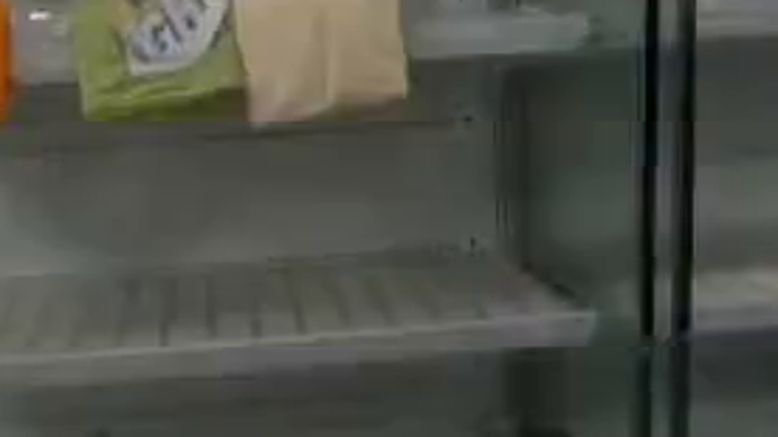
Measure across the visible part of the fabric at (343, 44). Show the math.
Actual size ≈ 18.7 cm
Endpoints: (243, 57), (402, 37)
Apparent size = sqrt((402 - 243)^2 + (57 - 37)^2) = 160 px
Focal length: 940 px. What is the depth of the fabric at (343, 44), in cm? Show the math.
Depth = focal length * actual size / apparent size = 940 * 18.7 / 160 = 109.9 cm
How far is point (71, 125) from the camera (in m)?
1.454
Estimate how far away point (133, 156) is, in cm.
146.9
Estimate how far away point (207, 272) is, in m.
1.455
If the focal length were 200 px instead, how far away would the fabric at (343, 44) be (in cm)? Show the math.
Depth = focal length * actual size / apparent size = 200 * 18.7 / 160 = 23.4 cm
